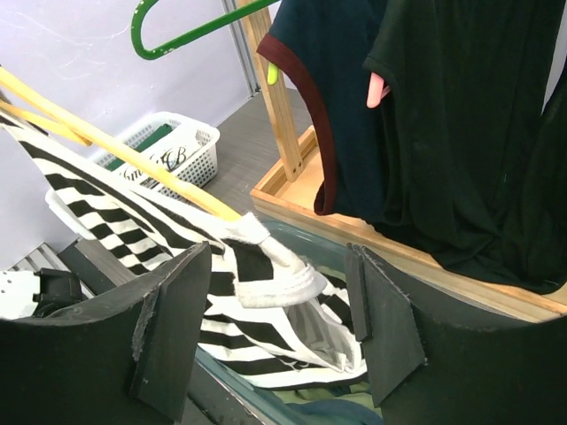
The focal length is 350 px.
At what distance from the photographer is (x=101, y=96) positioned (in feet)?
2.536

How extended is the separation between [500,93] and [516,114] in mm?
71

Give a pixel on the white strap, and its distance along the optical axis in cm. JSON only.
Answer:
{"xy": [276, 291], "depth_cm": 15.2}

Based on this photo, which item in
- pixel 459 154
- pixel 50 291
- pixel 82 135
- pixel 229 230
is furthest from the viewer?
pixel 50 291

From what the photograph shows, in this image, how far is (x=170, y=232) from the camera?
0.219m

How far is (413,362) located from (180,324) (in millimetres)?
70

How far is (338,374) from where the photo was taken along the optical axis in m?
0.444

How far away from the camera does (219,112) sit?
104.9cm

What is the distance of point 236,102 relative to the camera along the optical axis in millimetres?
1082

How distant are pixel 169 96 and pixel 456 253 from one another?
0.775 m

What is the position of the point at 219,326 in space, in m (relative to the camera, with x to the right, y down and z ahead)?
(-0.096, 0.167, 0.506)

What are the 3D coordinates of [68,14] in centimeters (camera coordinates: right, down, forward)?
(-42.2, -38.6, 67.0)

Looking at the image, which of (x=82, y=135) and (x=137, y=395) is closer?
(x=137, y=395)

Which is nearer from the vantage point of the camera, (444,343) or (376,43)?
(444,343)

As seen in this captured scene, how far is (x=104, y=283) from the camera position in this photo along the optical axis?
0.693 metres

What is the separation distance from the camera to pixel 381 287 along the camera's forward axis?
0.103 m

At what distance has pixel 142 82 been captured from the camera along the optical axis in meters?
0.833

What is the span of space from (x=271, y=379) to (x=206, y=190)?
18.29 inches
